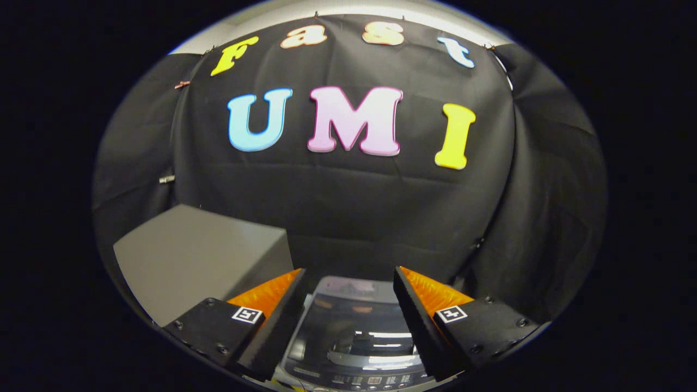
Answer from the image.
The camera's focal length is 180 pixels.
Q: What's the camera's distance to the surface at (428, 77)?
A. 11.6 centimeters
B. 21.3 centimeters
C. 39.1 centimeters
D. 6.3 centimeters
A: C
